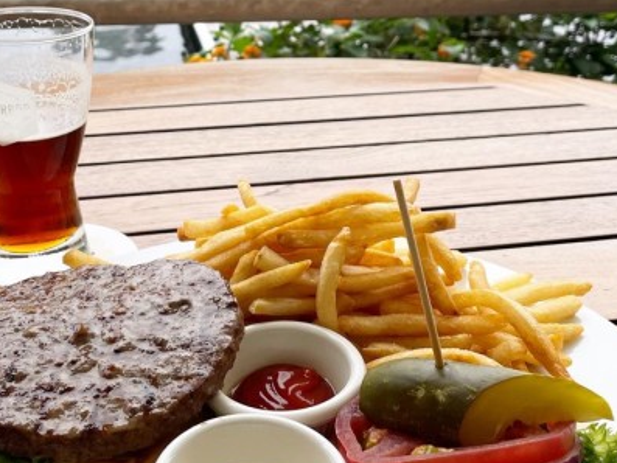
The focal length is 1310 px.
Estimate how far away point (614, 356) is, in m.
0.550
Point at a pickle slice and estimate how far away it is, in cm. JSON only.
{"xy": [471, 401], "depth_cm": 44.4}
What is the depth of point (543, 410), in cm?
44.0
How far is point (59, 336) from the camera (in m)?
0.495
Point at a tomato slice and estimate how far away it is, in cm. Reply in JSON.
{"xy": [453, 462], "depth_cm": 42.3}
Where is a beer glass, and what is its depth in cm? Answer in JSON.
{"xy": [25, 129], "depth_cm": 63.6}
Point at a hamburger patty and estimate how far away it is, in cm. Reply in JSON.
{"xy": [89, 359], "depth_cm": 48.0}
